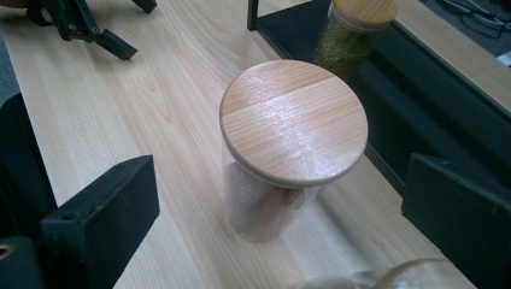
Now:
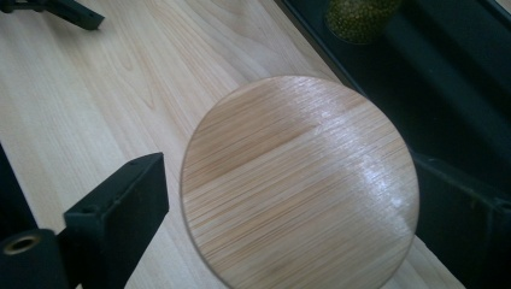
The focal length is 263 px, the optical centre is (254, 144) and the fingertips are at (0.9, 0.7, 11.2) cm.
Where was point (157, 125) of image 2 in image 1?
[172, 134]
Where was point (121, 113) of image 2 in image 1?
[142, 123]
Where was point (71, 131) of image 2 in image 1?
[98, 135]
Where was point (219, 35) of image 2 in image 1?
[227, 69]
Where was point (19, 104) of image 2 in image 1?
[57, 111]
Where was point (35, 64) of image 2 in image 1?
[75, 82]
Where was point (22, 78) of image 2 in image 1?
[62, 92]
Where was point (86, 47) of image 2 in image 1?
[118, 72]
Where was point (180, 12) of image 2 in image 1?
[196, 52]
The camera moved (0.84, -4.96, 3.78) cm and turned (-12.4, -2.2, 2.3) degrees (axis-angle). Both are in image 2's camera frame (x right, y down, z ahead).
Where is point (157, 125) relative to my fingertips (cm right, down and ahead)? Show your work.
Same point in image 1: (172, 134)
Lens distortion: small
Corrected for the turn = (172, 134) rotated by (12.4, 2.2, -2.3) degrees = (179, 79)
Parallax in y = 79 - 125 = -46 px
Pixels from centre = 79 - 144 = -65 px
Depth = (focal length * move down - pixels from centre * move ahead) / parallax = (263 * (-4.96) - (-65) * 3.78) / (-46) = (-1304.48 - (-245.7)) / (-46) = -1058.78 / (-46) = 23.0 cm
Right of the camera = (x - centre x) * depth / focal length = (157 - 254) * 23.0 / 263 = -8.5 cm
Down from the camera = (y - centre y) * depth / focal length = (125 - 144) * 23.0 / 263 = -1.7 cm
From the fingertips = (right, down, depth) - fingertips = (-8.5, -1.7, 23.0) - (0.9, 0.7, 11.2) = (-9.4, -2.4, 11.8) cm
Between the fingers? no
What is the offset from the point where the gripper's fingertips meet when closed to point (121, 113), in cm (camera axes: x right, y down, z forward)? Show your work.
Same point in image 1: (142, 123)
Lens distortion: small
Corrected for the turn = (142, 123) rotated by (12.4, 2.2, -2.3) degrees = (148, 69)
Parallax in y = 69 - 113 = -44 px
Pixels from centre = 69 - 144 = -75 px
Depth = (focal length * move down - pixels from centre * move ahead) / parallax = (263 * (-4.96) - (-75) * 3.78) / (-44) = (-1304.48 - (-283.5)) / (-44) = -1020.98 / (-44) = 23.2 cm
Right of the camera: about -11.9 cm
Down from the camera: about -2.7 cm
From the fingertips = (right, down, depth) - fingertips = (-11.9, -2.7, 23.2) - (0.9, 0.7, 11.2) = (-12.8, -3.4, 12.0) cm
Between the fingers? no
